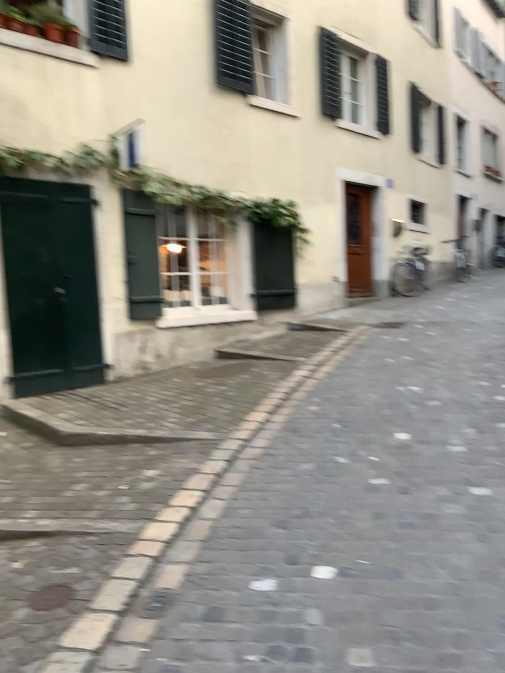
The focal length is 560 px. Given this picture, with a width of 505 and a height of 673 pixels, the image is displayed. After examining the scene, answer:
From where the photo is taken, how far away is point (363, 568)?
8.21 feet

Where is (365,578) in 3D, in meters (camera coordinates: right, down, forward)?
(0.48, 1.05, 2.43)

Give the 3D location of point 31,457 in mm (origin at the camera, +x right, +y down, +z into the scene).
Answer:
(-1678, 929, 4266)

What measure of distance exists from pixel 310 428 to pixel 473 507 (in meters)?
1.59

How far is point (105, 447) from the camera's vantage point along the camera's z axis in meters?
4.32

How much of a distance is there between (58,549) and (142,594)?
2.09 ft

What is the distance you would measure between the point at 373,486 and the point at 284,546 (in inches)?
30.5

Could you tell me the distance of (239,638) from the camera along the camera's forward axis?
2146 mm

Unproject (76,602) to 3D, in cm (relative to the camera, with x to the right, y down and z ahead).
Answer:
(-75, 114, 240)

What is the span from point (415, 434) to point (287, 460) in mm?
951

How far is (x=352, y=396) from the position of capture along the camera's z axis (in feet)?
16.4

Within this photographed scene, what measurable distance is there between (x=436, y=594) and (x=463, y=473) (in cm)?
115

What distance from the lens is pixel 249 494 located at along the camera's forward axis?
132 inches

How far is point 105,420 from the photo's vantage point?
482 cm

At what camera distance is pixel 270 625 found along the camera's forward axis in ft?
7.21

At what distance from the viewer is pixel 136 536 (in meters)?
2.93

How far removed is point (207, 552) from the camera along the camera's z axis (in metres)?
2.77
